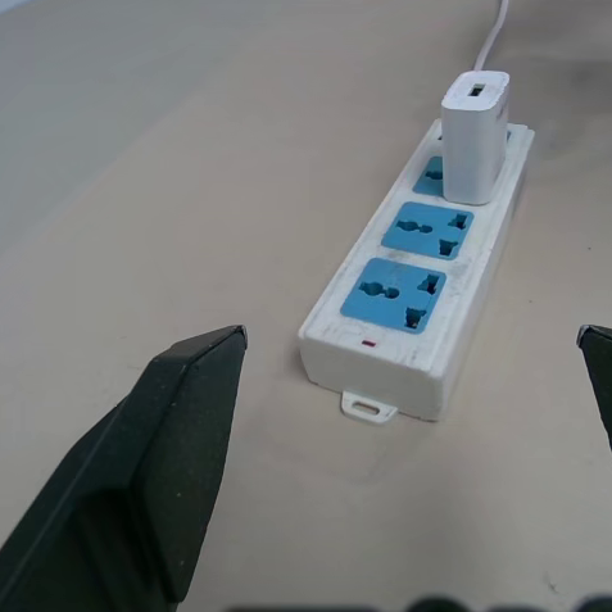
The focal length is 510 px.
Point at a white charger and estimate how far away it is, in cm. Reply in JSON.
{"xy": [475, 102], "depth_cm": 20.3}
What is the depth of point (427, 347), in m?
0.173
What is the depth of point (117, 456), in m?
0.061
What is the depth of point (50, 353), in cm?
22.3
